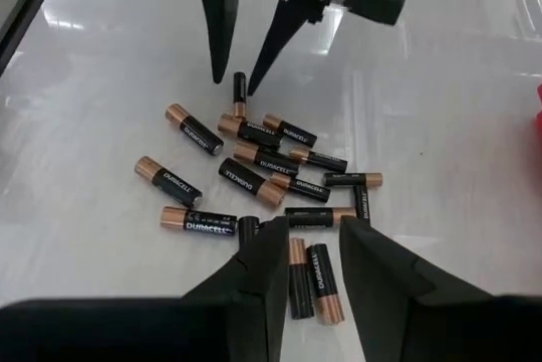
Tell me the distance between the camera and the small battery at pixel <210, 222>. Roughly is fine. about 0.21 m
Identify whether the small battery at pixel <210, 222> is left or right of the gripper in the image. left
